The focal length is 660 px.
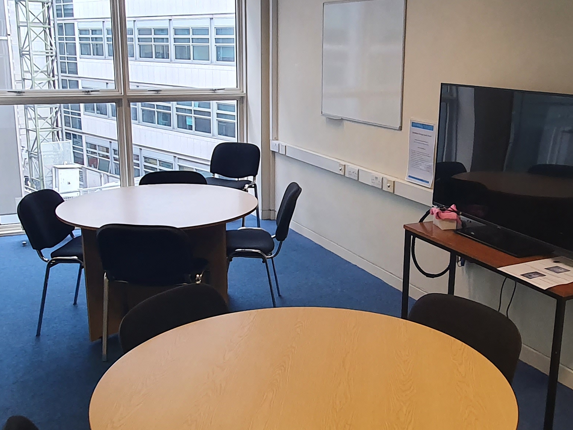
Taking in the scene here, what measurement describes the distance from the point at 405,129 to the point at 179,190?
1652 mm

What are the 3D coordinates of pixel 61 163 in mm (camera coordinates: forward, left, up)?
(6725, 2184, 505)

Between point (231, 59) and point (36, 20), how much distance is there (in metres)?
1.90

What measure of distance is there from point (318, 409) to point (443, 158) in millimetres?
2482

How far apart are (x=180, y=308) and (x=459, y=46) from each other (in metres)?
2.50

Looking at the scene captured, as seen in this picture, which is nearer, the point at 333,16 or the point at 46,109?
the point at 333,16

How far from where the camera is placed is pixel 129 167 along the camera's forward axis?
22.3ft

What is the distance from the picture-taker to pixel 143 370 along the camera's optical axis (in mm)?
2123

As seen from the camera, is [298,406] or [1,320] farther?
[1,320]

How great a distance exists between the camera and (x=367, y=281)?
5.24 metres

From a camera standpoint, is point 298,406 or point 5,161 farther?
point 5,161

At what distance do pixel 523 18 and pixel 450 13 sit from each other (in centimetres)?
66

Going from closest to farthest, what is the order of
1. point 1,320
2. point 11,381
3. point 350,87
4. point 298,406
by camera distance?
1. point 298,406
2. point 11,381
3. point 1,320
4. point 350,87

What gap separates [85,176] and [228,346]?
501 centimetres

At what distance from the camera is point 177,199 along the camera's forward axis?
4.44 meters

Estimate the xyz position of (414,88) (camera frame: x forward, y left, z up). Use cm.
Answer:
(454, -90, 88)

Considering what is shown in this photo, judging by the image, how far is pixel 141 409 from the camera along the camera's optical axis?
6.22ft

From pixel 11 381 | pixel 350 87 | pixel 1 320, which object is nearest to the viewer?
pixel 11 381

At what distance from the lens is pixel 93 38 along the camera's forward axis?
6.55 metres

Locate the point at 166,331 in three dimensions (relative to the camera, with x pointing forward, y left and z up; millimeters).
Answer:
(2459, 426, -427)

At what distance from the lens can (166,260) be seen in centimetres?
361

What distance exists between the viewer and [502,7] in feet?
12.2

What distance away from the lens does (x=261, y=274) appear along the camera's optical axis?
215 inches
